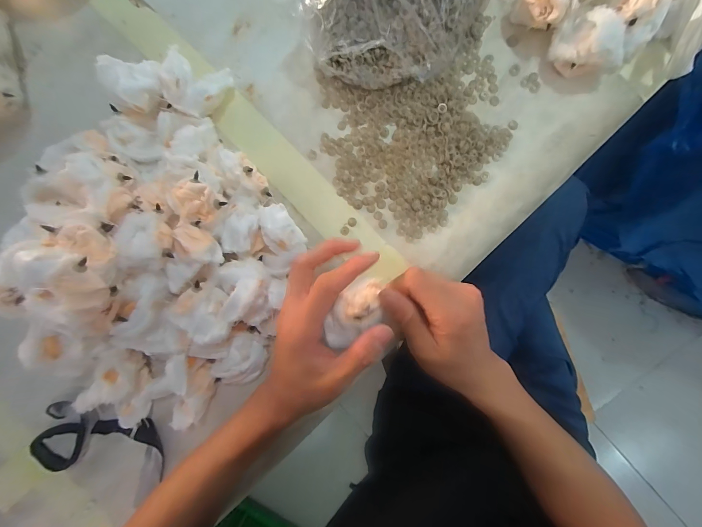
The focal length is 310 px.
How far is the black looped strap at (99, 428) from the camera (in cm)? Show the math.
Endpoints: (29, 445), (164, 455)
Actual span ~ 15.2 cm
Span in the image = sqrt((164 - 29)**2 + (455 - 445)**2) = 135 px
Depth = focal length * actual span / span in the image = 310 * 15.2 / 135 = 34.9 cm
